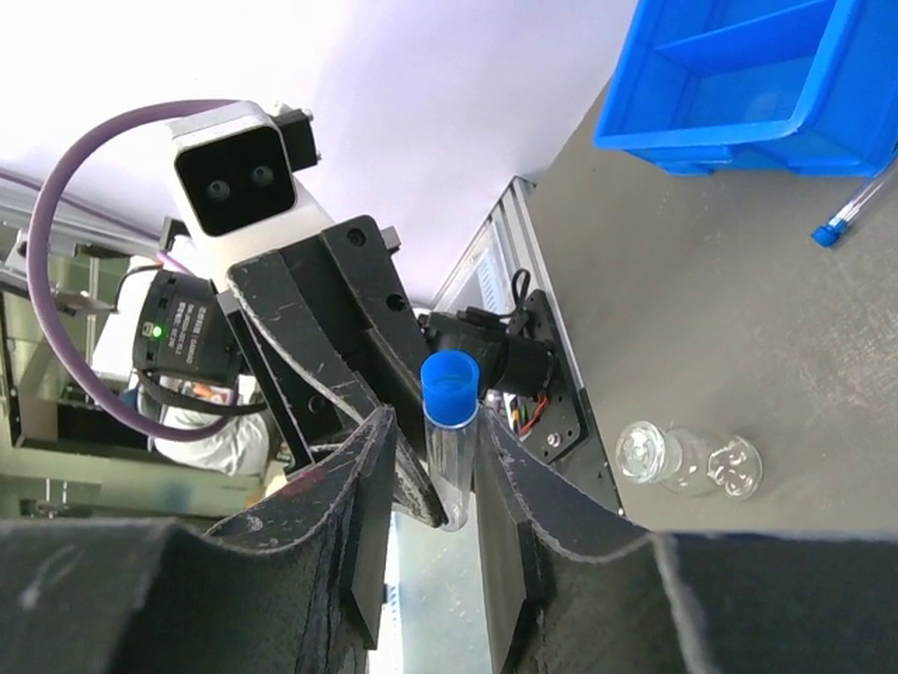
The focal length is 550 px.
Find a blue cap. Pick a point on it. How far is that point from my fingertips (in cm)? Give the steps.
Where the fingertips would meet: pixel (435, 416), depth ≈ 14.9 cm
Blue cap: pixel (451, 372), depth ≈ 12.1 cm
Forward = object depth − fingertip depth = 12.1 − 14.9 = -2.8 cm
Right of the fingertips ≈ 0.4 cm
Down from the fingertips ≈ -1.3 cm
Straight-line distance = √(forward² + right² + down²) = √((-2.8)² + 0.4² + (-1.3)²) = 3.1 cm
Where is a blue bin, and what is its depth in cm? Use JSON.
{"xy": [740, 84], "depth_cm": 43.7}
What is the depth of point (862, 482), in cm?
30.3
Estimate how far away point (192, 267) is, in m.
0.475
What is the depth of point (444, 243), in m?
0.841
